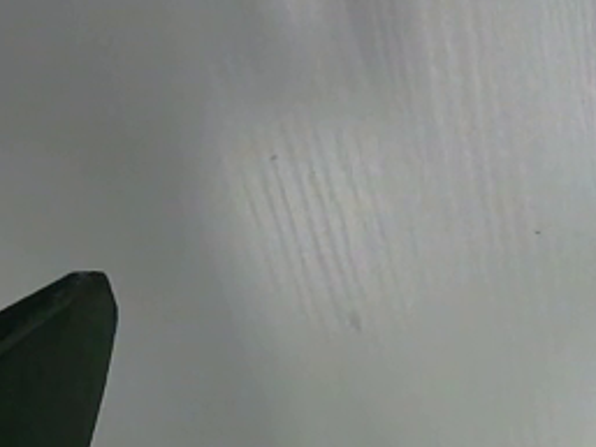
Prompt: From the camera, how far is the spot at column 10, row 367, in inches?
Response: 4.4 inches

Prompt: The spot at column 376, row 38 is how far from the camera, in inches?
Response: 9.9 inches

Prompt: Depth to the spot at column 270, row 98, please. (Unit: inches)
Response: 10.1 inches

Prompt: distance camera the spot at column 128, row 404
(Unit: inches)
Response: 11.2 inches

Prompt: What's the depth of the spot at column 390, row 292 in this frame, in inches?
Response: 11.0 inches

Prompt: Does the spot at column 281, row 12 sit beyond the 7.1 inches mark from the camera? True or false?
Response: true

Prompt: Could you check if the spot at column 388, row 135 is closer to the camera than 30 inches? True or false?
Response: true

